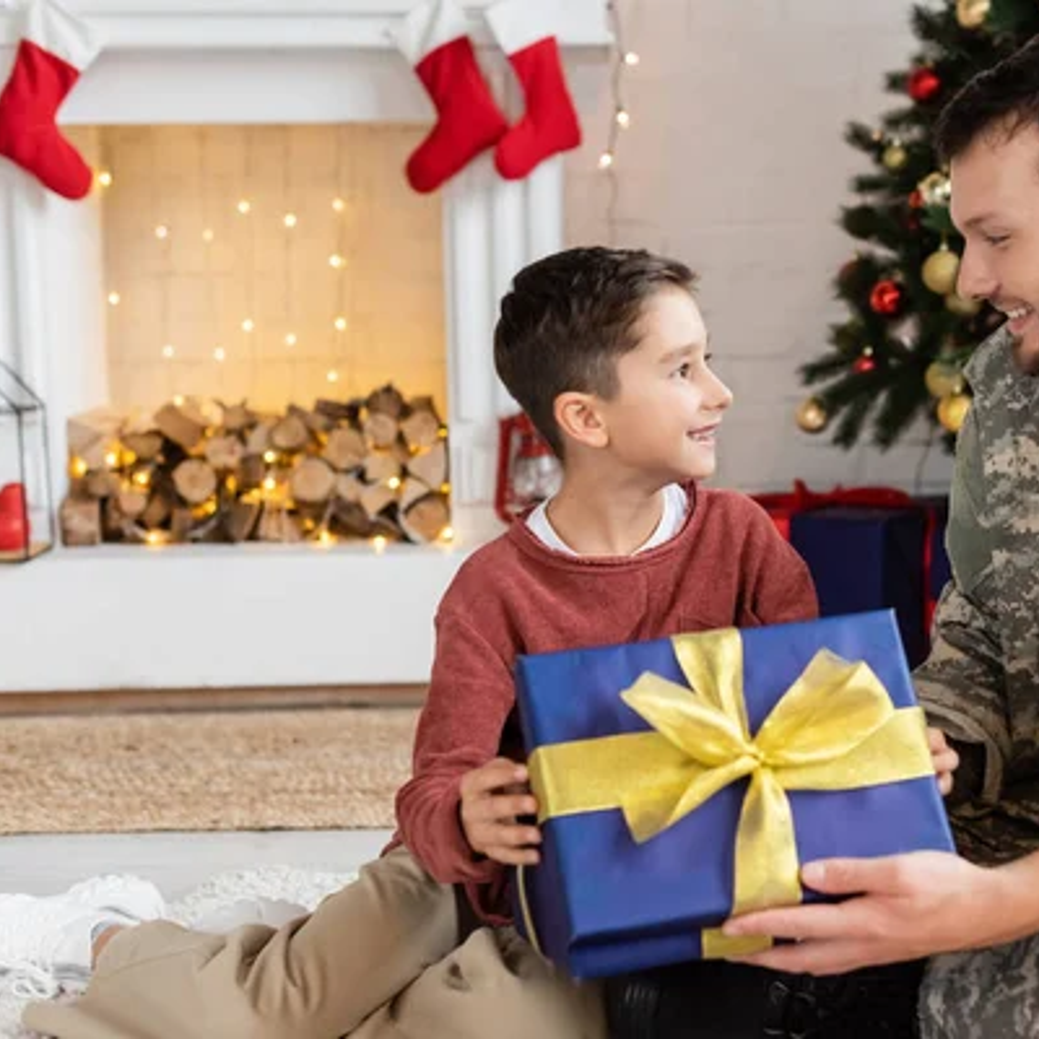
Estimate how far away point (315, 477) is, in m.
3.939
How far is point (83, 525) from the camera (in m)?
3.865
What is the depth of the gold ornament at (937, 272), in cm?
327.0
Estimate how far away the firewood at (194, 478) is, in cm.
394.9
